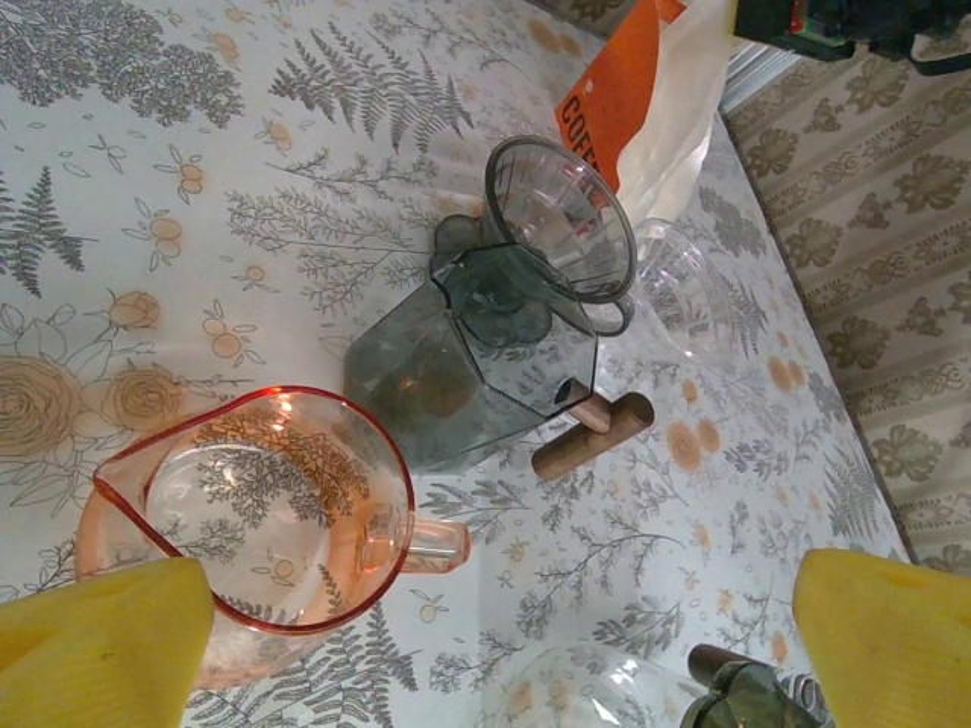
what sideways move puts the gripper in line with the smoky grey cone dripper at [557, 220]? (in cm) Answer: right by 3.9
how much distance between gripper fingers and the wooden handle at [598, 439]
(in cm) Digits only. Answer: 20.9
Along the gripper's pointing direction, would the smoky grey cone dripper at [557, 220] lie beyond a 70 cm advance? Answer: no
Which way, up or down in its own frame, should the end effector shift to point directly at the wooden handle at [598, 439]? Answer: down
